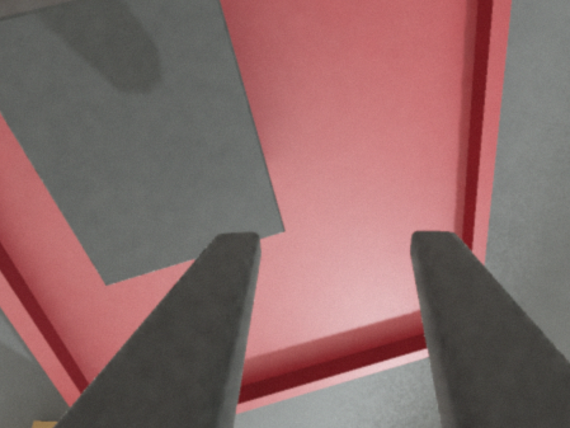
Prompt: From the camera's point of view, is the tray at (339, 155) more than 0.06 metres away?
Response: yep

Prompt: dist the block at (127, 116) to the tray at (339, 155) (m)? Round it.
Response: ~0.06 metres

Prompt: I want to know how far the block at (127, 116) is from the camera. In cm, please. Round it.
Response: ~9 centimetres

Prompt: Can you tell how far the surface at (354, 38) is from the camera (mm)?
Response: ~123 millimetres

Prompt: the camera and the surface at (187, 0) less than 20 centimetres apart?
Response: yep

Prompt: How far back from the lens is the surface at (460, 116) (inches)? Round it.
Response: ~6 inches

